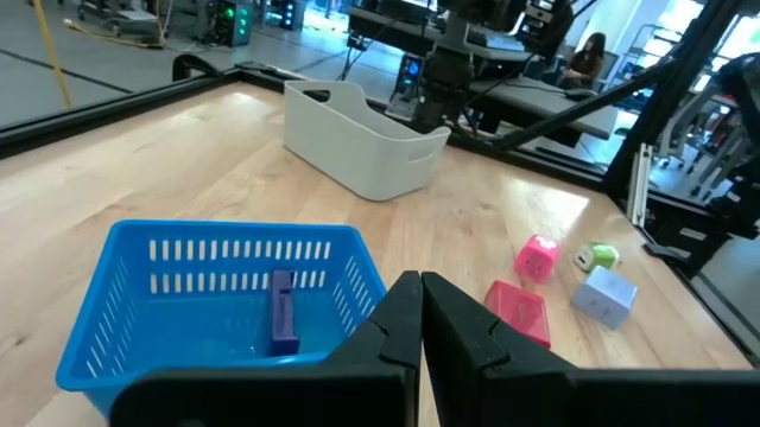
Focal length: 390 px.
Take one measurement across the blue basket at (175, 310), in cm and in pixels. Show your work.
Actual span ≈ 16.0 cm
Opposite edges: (74, 328), (369, 254)
Apparent span = √((369 - 74)² + (328 - 254)²) = 304 px
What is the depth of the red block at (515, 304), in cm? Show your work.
Actual span ≈ 5.0 cm
Opposite edges: (491, 289), (547, 324)
Apparent span = √((547 - 491)² + (324 - 289)²) = 66 px
Depth = focal length · actual span / apparent span = 390 · 5.0 / 66 = 29.5 cm
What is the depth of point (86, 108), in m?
0.43
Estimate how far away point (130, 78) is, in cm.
289.1
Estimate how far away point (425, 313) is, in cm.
8.7
